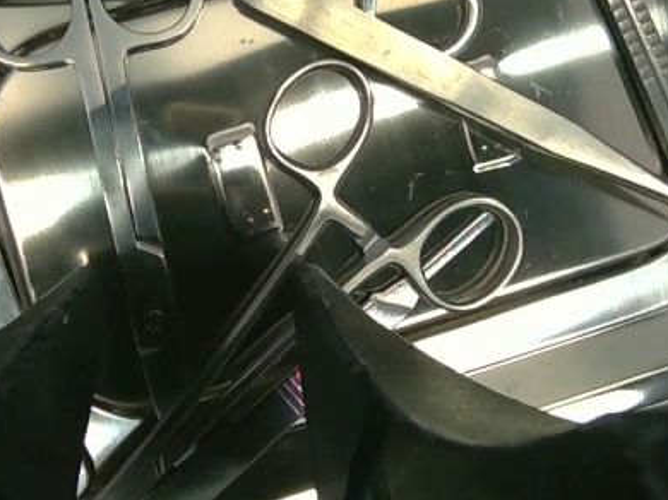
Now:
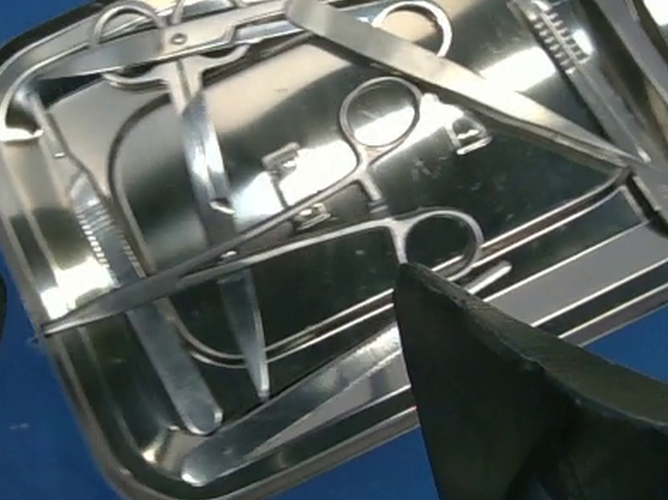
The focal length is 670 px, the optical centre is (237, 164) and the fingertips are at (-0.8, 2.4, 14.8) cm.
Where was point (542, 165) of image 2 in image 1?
[581, 200]
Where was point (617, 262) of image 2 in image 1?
[653, 349]
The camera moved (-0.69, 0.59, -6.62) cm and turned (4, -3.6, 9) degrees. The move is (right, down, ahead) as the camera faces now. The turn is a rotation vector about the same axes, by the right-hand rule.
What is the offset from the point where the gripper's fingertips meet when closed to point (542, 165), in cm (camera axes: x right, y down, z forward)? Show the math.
Match in image 1: (581, 200)
Lens distortion: small
With the camera's turn undone = (581, 200) rotated by (-4, 3.6, -9) degrees = (642, 189)
Shift in x = 642 - 542 = 100 px
Pixels from centre = 642 - 237 = 405 px
Depth = (focal length * move right - pixels from centre * move ahead) / shift = (670 * (-0.69) - 405 * (-6.62)) / 100 = (-462.3 - (-2681.1)) / 100 = 2218.8 / 100 = 22.2 cm
Right of the camera = (x - centre x) * depth / focal length = (542 - 237) * 22.2 / 670 = 10.1 cm
Down from the camera = (y - centre y) * depth / focal length = (165 - 164) * 22.2 / 670 = 0.0 cm
From the fingertips = (right, down, depth) - fingertips = (10.1, 0.0, 22.2) - (-0.8, 2.4, 14.8) = (10.9, -2.4, 7.4) cm
Between the fingers? no
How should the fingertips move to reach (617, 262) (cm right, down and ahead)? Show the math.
Match in image 1: (653, 349)
Lens distortion: small
With the camera's turn undone = (653, 349) rotated by (-4, 3.6, -9) degrees = (752, 334)
Shift in x = 752 - 617 = 135 px
Pixels from centre = 752 - 237 = 515 px
Depth = (focal length * move right - pixels from centre * move ahead) / shift = (670 * (-0.69) - 515 * (-6.62)) / 135 = (-462.3 - (-3409.3)) / 135 = 2947 / 135 = 21.8 cm
Right of the camera ~ 12.5 cm
Down from the camera ~ 3.2 cm
From the fingertips = (right, down, depth) - fingertips = (12.5, 3.2, 21.8) - (-0.8, 2.4, 14.8) = (13.3, 0.8, 7.0) cm
Between the fingers? no
